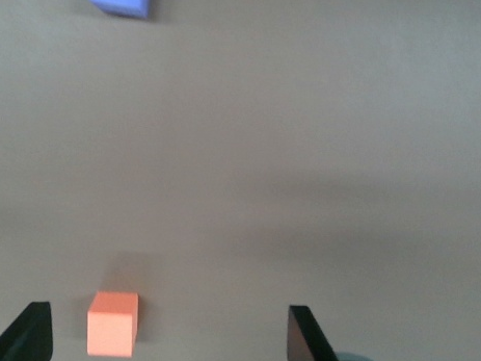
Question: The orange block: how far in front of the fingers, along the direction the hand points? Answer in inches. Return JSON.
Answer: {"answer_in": 14.1}

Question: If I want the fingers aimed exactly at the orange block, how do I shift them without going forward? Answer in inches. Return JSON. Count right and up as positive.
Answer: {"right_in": -4.1, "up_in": -7.7}

